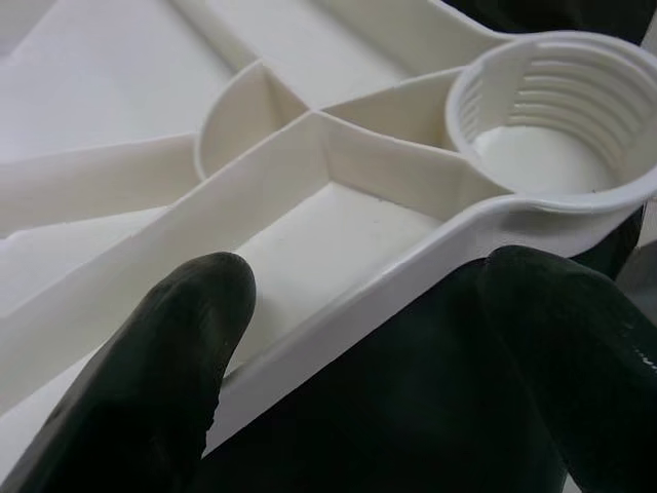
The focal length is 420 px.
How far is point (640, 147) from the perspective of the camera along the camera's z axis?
4.28 inches

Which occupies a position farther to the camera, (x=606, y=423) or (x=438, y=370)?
(x=438, y=370)

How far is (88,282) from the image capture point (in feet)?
0.358

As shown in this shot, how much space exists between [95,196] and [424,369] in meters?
0.111

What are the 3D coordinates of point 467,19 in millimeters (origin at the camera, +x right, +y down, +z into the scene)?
(39, -67, 123)

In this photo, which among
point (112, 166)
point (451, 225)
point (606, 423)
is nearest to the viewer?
point (606, 423)

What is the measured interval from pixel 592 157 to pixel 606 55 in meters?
0.028

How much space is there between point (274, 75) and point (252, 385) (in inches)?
3.50

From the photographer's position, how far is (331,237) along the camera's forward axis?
0.404 feet

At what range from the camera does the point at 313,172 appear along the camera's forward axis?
4.99 inches

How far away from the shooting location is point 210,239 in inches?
4.70

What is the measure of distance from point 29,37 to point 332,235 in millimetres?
181

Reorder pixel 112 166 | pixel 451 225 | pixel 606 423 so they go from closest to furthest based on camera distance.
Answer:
pixel 606 423, pixel 451 225, pixel 112 166

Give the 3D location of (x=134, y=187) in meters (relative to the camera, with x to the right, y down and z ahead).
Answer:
(-0.062, -0.019, 0.131)

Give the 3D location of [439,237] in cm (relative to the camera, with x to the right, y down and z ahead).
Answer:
(2.4, -0.2, 9.6)

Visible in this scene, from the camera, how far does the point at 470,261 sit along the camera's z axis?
10.5cm

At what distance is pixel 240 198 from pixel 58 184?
6.2cm

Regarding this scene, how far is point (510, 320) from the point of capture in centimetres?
8.4

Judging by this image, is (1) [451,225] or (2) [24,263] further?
(2) [24,263]

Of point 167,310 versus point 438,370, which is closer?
point 167,310

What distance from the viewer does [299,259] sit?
0.400 feet

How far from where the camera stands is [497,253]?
92mm

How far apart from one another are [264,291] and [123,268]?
0.121ft
